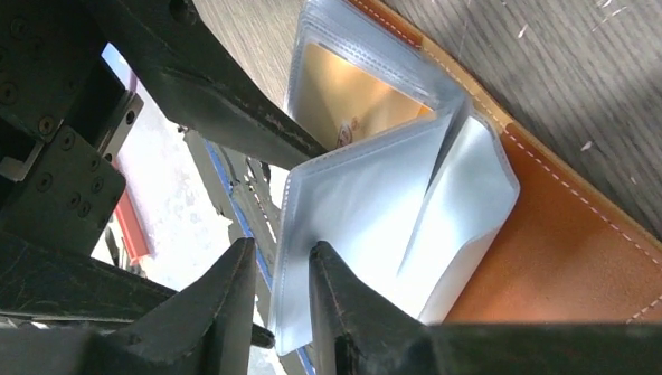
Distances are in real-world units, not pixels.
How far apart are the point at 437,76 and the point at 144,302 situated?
0.367ft

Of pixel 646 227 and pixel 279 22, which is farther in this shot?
pixel 279 22

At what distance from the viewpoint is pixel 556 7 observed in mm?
126

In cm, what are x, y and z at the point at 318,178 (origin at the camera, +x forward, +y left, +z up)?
(12.3, 0.4, 0.2)

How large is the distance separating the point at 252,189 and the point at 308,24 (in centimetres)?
16.6

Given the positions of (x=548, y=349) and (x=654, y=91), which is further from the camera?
(x=654, y=91)

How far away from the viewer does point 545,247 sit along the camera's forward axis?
0.471 feet

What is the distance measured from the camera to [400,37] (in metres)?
0.167

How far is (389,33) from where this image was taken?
0.553 ft

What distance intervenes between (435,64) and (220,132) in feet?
0.261

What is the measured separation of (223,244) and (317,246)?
0.276m

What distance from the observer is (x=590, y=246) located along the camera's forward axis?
132 mm

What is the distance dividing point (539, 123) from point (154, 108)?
0.383 meters

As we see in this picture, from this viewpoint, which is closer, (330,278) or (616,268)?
(330,278)

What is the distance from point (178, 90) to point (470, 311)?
0.126m

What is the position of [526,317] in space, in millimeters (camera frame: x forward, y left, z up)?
(157, -61, -41)

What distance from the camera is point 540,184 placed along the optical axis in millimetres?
139

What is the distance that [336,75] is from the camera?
168 millimetres

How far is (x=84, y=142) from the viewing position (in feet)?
0.505

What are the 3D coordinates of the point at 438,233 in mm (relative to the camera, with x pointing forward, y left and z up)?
(157, -34, -15)

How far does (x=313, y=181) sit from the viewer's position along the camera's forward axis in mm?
123

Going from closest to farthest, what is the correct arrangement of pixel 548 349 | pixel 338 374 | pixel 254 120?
pixel 548 349
pixel 338 374
pixel 254 120

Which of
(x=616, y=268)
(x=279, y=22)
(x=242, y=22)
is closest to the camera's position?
(x=616, y=268)
